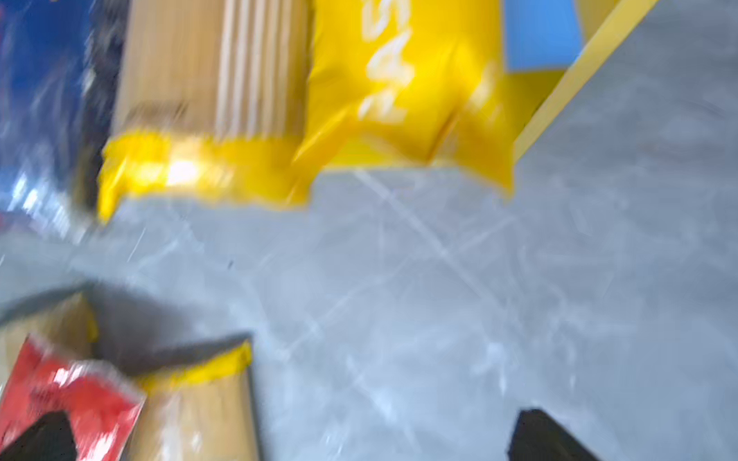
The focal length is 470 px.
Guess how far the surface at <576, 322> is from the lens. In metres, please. The depth is 0.316 metres.
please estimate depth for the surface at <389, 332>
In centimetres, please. Estimated at 31.5 centimetres.
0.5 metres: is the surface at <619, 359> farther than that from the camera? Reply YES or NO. NO
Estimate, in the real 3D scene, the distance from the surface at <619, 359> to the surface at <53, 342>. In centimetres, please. 34.9 centimetres or so.
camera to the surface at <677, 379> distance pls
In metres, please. 0.310 metres from the camera.
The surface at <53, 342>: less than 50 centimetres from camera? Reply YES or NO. YES
